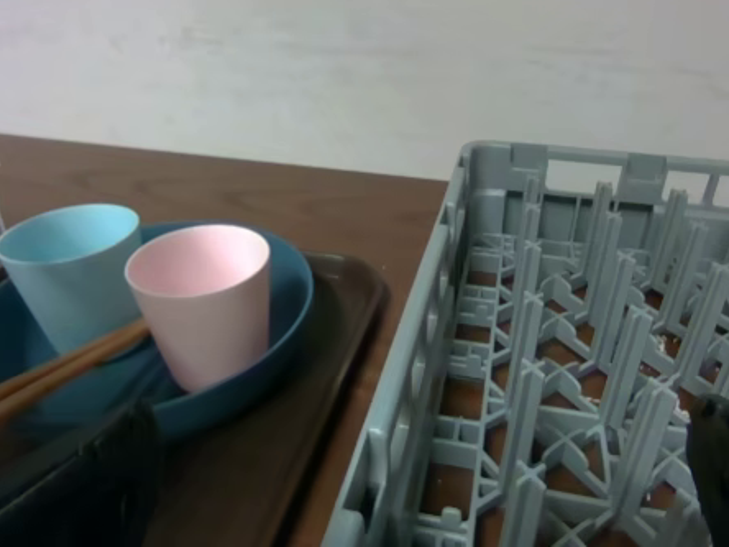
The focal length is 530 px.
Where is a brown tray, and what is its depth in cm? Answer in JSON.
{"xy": [232, 483], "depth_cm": 27.6}
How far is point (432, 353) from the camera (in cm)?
27.6
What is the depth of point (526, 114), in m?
0.572
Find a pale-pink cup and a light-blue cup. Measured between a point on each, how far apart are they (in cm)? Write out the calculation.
Pale-pink cup: pixel (199, 270), depth ≈ 32.4 cm
Light-blue cup: pixel (68, 298), depth ≈ 29.7 cm
Difference in the image plane ≈ 6.5 cm
Depth difference = 32.4 - 29.7 = 2.7 cm
Distance = √(difference in the image plane² + depth difference²) = √(6.5² + 2.7²) = 7.0 cm
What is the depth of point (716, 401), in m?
0.089
